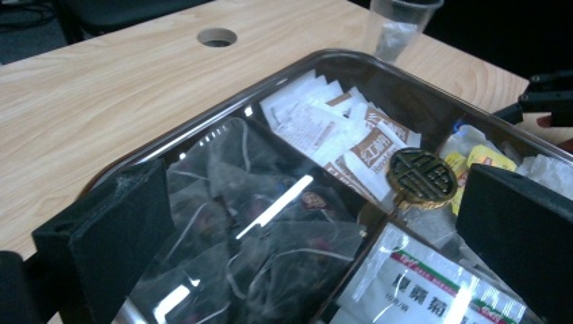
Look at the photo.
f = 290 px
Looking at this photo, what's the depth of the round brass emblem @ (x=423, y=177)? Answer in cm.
Roughly 13.2 centimetres.
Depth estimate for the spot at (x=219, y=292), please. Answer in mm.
Roughly 134 millimetres.
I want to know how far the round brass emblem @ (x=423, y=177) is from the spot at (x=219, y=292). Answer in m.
Roughly 0.107 metres.
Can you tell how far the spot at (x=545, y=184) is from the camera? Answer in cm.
Roughly 18.5 centimetres.
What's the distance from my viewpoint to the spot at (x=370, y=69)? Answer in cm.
Roughly 25.7 centimetres.
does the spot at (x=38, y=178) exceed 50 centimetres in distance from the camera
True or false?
False.
